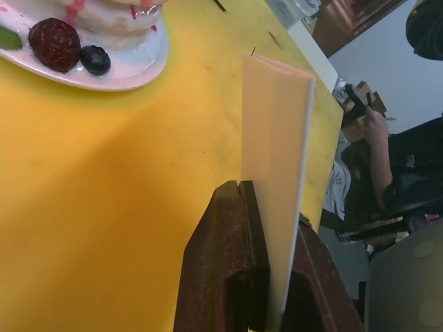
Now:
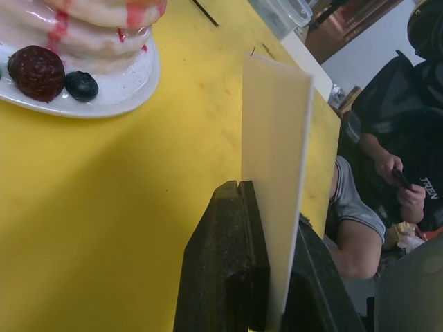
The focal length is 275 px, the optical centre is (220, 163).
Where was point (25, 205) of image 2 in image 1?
[43, 166]
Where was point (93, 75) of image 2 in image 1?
[106, 50]
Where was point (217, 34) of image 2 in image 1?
[224, 19]
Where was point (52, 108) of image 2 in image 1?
[68, 79]
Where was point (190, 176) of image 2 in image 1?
[194, 153]
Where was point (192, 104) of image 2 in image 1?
[198, 86]
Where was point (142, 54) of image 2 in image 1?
[152, 34]
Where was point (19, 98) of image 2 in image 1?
[38, 67]
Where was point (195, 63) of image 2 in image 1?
[202, 47]
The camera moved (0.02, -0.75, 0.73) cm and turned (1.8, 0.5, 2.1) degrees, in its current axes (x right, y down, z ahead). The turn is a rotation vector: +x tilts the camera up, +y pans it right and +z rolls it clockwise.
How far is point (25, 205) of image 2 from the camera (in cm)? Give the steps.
Match in image 1: (43, 166)
Lens distortion: small
With the camera's turn undone = (43, 166) rotated by (-1.8, -0.5, -2.1) degrees = (40, 181)
Shift in y = 181 − 205 = -24 px
Pixels from centre = 181 − 163 = 18 px
Depth = (focal length × move down − pixels from centre × move ahead) / shift = (275 × (-0.75) − 18 × 0.73) / (-24) = (-206.25 − 13.14) / (-24) = -219.39 / (-24) = 9.1 cm
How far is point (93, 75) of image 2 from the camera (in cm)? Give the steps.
Match in image 1: (106, 50)
Lens distortion: small
With the camera's turn undone = (106, 50) rotated by (-1.8, -0.5, -2.1) degrees = (101, 64)
Shift in y = 64 − 75 = -11 px
Pixels from centre = 64 − 163 = -99 px
Depth = (focal length × move down − pixels from centre × move ahead) / shift = (275 × (-0.75) − (-99) × 0.73) / (-11) = (-206.25 − (-72.27)) / (-11) = -133.98 / (-11) = 12.2 cm
